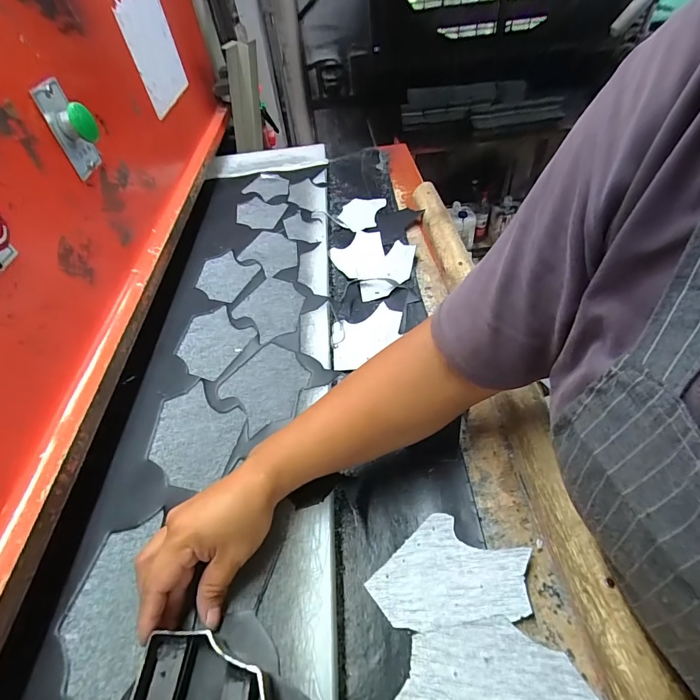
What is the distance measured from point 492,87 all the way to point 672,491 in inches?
80.24

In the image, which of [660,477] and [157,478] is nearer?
[660,477]

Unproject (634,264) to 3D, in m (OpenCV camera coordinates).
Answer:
(0.140, -0.042, 0.187)

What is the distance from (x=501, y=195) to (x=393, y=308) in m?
1.946

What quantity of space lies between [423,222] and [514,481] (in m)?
0.483

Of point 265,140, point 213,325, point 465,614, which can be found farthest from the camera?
point 265,140

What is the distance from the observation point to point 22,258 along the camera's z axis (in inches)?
14.13

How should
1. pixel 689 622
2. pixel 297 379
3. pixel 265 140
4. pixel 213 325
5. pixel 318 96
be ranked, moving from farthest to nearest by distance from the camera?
pixel 318 96, pixel 265 140, pixel 213 325, pixel 297 379, pixel 689 622

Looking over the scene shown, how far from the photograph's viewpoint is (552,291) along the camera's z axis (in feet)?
0.794

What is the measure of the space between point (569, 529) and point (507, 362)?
0.512 ft

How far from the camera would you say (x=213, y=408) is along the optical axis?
460 mm

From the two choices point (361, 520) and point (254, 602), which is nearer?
point (254, 602)

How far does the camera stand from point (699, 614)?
0.162m

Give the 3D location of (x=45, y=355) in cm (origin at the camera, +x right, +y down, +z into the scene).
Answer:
(-29.0, 0.5, 37.3)

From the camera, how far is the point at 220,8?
0.934 m

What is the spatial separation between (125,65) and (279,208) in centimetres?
31.0

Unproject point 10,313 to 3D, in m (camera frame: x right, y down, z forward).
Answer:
(-0.296, -0.032, 0.343)

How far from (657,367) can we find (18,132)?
0.539m

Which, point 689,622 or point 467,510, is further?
point 467,510

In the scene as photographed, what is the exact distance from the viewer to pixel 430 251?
0.667m

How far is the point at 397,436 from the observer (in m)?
0.356

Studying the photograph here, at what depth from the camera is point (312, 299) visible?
0.583 metres

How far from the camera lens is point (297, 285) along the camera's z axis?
0.607m
